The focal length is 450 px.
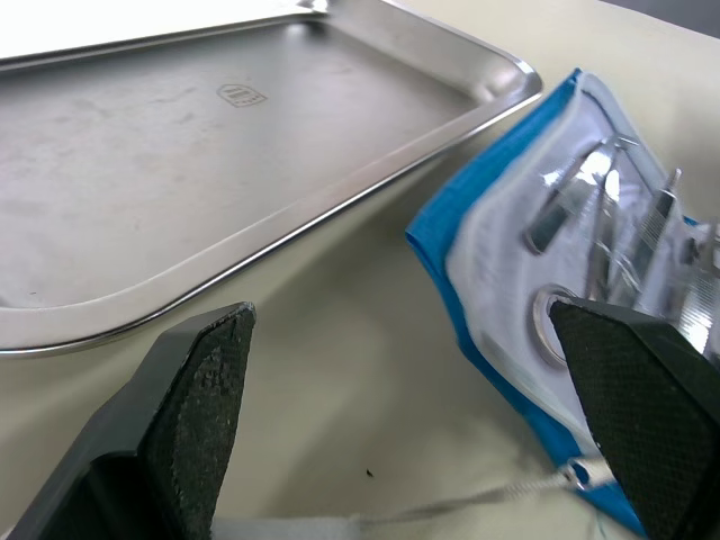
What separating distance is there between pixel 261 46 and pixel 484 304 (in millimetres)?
232

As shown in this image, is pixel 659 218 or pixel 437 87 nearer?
pixel 659 218

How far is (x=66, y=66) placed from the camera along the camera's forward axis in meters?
0.201

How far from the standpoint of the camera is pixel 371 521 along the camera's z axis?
0.105 m

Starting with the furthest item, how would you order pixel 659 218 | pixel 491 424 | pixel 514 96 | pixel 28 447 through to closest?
1. pixel 514 96
2. pixel 659 218
3. pixel 491 424
4. pixel 28 447

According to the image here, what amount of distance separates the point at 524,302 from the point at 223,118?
0.153 m

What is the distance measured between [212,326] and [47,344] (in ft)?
0.135

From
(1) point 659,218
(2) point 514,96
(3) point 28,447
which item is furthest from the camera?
(2) point 514,96

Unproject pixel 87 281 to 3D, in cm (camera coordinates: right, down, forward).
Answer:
(-7.9, 0.3, 12.5)

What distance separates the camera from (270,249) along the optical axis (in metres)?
0.127

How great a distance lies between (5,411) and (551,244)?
152 millimetres

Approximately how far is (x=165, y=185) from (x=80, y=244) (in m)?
0.038

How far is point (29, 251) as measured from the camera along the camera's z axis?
0.128m

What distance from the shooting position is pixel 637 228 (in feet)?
0.549

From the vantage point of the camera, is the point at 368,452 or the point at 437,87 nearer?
the point at 368,452

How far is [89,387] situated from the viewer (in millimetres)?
108

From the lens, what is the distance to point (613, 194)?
0.554 feet

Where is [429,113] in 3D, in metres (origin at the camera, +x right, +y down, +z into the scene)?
(0.039, -0.090, 0.251)

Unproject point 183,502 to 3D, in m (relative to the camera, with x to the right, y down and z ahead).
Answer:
(-0.026, 0.033, 0.063)

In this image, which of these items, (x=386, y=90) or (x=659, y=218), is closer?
(x=659, y=218)

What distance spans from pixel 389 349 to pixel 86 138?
0.465ft

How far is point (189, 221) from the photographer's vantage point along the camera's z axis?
0.150 meters

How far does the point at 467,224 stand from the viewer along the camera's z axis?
11.8cm
